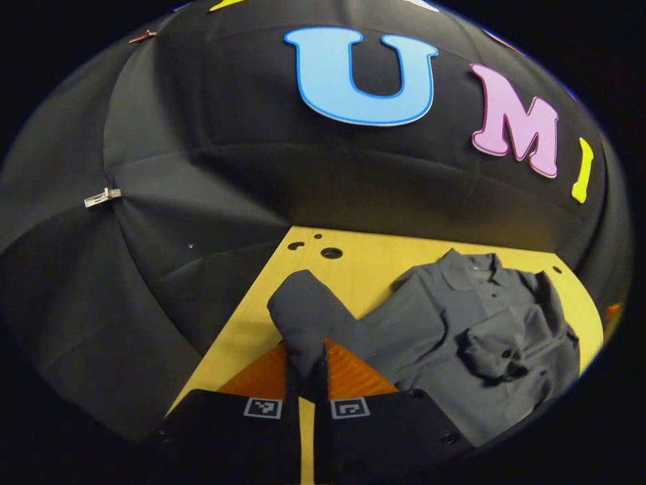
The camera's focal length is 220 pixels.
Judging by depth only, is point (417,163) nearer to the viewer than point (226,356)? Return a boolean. False
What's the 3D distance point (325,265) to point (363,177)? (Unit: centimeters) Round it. About 25 cm.
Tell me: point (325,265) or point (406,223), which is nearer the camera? Pretty sure it's point (325,265).
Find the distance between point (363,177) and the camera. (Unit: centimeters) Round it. Estimated at 48 cm.
